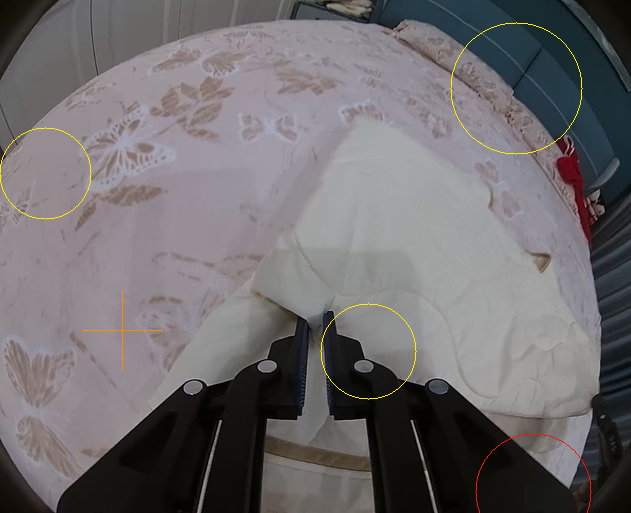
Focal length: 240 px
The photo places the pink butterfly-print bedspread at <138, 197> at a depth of 0.150 m.
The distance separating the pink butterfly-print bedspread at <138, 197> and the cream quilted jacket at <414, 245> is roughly 0.219 m.
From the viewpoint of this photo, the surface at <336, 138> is 0.243 m away.
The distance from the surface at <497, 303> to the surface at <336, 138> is 0.239 m.
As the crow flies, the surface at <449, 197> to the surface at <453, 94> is 0.650 m.
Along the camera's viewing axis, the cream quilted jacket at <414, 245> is 0.174 m out.
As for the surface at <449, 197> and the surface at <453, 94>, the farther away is the surface at <453, 94>.
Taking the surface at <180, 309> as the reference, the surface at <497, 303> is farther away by 0.049 m.
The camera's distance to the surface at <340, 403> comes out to 0.062 m.
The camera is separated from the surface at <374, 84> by 0.354 m.
